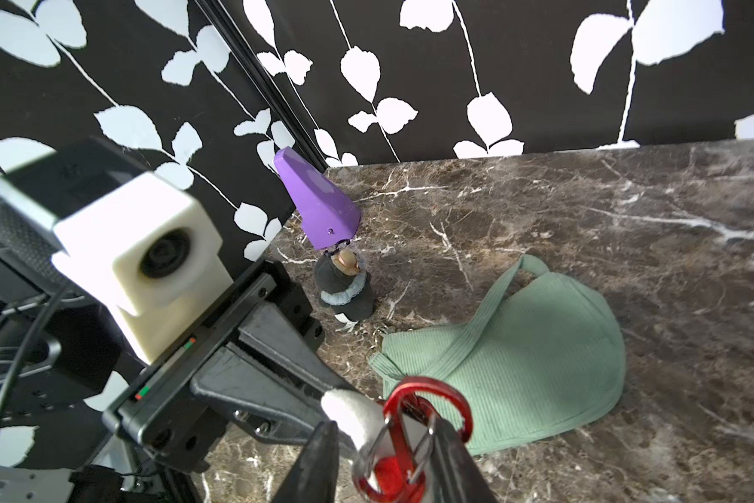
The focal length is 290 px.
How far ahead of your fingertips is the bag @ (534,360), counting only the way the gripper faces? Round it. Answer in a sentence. Along the gripper's pointing direction, the bag @ (534,360) lies ahead of the fingertips by 16 cm.
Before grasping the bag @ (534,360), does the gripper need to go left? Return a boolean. false
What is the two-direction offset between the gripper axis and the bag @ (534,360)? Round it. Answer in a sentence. To center the bag @ (534,360) on the tool axis, the gripper moves 16 cm to the right and 13 cm down.
